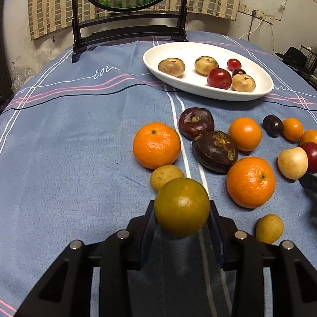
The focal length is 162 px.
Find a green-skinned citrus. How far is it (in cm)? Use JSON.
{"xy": [181, 207], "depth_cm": 9.3}
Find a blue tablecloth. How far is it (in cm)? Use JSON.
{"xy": [57, 159], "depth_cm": 14.6}
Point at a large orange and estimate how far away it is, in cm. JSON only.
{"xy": [251, 181], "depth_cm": 11.8}
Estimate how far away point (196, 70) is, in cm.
28.0
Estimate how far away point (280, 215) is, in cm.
13.6
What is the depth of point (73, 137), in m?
0.166
